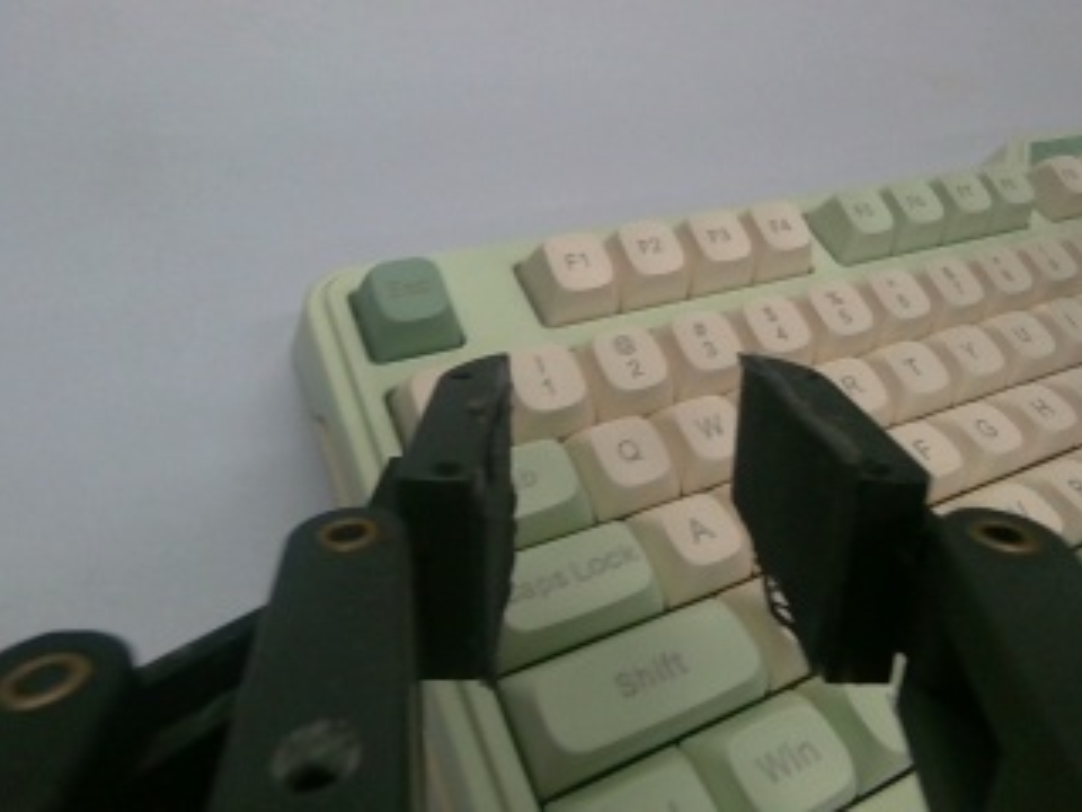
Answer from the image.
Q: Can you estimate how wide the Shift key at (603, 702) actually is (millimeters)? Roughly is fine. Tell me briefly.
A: Around 17 millimetres across.
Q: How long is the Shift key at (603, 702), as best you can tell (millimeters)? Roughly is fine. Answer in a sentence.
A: I'd say 39 millimetres.
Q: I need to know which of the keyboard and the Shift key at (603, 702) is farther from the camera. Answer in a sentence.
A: The keyboard is farther.
